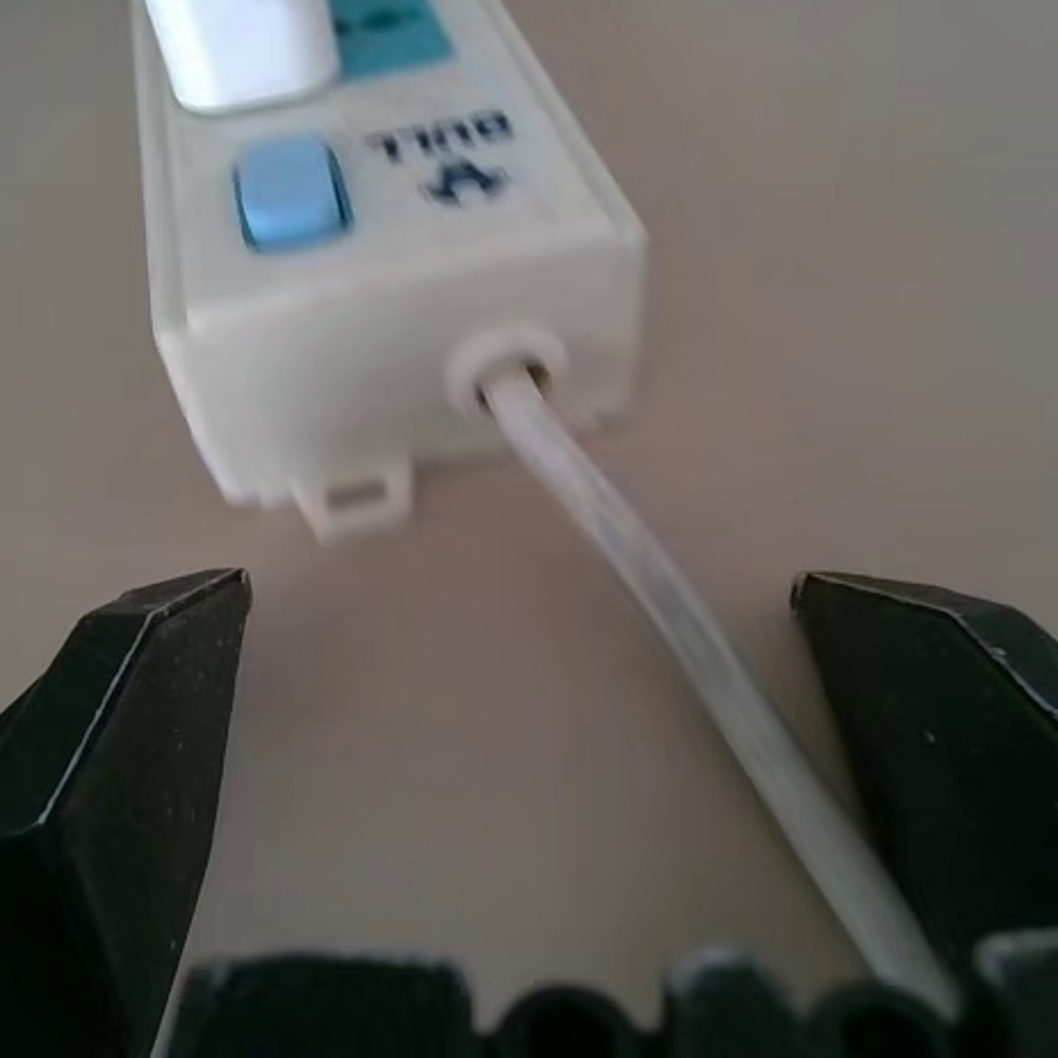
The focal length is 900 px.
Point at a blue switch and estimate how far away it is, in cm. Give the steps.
Position in the image: (290, 192)
Opposite edges: (279, 139), (301, 247)
Size in pixels = sqrt((301 - 279)^2 + (247 - 139)^2) = 110 px
Physical size: about 1.3 cm
Distance from the camera = focal length * physical size / size in pixels = 900 * 1.3 / 110 = 10.6 cm
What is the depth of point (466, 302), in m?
0.106
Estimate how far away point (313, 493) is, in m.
0.116
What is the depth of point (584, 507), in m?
0.108
